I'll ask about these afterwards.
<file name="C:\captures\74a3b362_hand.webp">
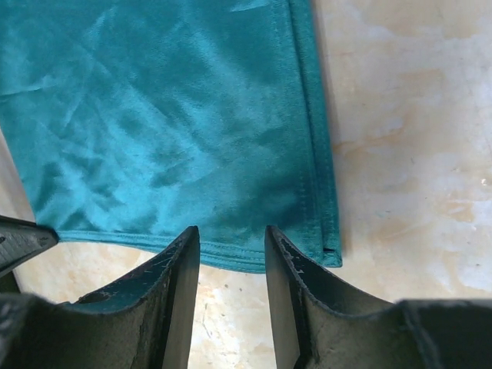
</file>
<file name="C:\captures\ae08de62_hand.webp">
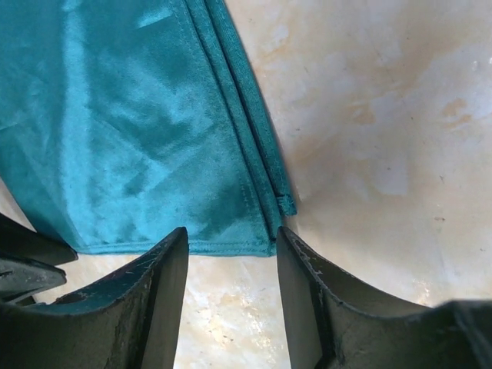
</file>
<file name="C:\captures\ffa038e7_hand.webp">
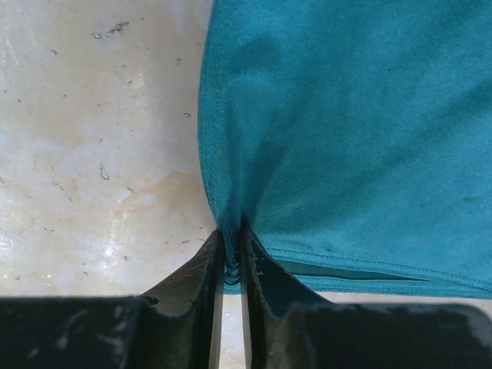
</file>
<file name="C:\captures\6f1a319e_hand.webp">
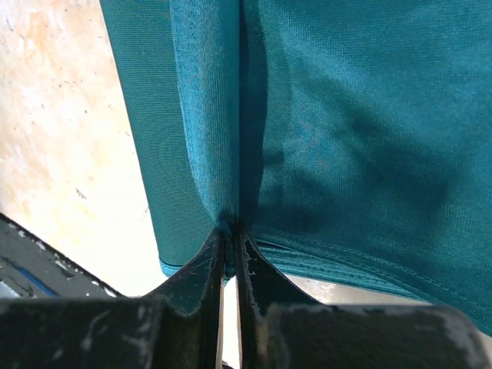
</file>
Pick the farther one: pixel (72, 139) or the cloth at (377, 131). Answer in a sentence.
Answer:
I think pixel (72, 139).
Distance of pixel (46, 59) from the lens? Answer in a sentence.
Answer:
I'd say 181 millimeters.
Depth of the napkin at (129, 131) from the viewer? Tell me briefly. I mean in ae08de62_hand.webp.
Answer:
Depth: 181 millimeters.
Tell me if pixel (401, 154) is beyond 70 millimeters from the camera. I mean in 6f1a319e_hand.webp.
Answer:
Yes
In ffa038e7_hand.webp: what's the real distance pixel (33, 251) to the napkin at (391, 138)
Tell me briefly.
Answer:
Around 159 millimeters, point to point.
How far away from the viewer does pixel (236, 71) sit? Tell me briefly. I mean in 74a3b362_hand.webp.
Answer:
About 146 millimeters.
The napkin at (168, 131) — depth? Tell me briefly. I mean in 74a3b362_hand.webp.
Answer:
Depth: 178 millimeters.
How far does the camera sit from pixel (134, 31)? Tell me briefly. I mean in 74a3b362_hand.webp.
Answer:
Roughly 167 millimeters from the viewpoint.
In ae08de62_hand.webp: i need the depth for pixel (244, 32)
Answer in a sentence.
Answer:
The camera is 126 millimeters from pixel (244, 32).
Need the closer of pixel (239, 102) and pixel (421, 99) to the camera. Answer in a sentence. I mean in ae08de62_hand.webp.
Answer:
That's pixel (421, 99).
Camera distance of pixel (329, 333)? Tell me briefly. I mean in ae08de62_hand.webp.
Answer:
Estimated at 66 millimeters.
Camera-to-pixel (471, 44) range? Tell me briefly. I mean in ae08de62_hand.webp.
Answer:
About 95 millimeters from the camera.
